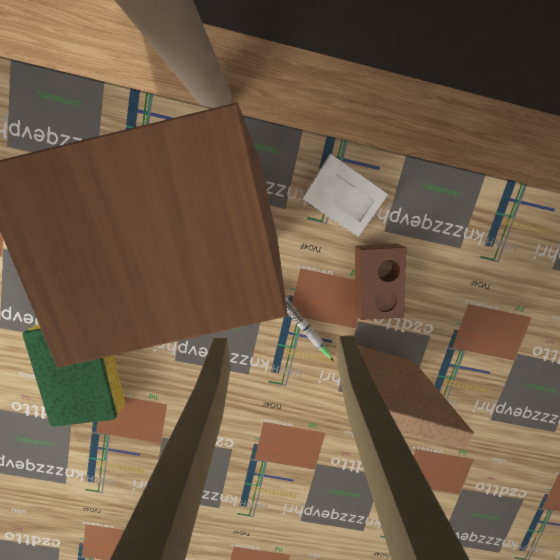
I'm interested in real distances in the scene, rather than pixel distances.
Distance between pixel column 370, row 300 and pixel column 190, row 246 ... 25.3 centimeters
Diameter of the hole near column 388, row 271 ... 2.2 centimeters
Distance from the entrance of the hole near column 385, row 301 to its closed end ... 0.4 centimeters
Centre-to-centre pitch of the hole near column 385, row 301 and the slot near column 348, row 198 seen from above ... 10.5 centimeters
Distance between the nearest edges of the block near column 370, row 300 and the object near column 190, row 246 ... 7.8 centimeters
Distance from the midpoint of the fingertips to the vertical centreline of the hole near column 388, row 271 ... 11.1 centimeters
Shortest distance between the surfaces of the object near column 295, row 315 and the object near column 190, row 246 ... 4.5 centimeters
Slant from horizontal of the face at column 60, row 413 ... 0 deg
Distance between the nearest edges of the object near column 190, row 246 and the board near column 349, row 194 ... 3.1 centimeters
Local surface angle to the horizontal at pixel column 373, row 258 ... 0 deg
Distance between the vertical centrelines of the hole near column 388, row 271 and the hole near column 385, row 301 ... 3.0 centimeters
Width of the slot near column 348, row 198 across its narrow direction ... 2.4 centimeters
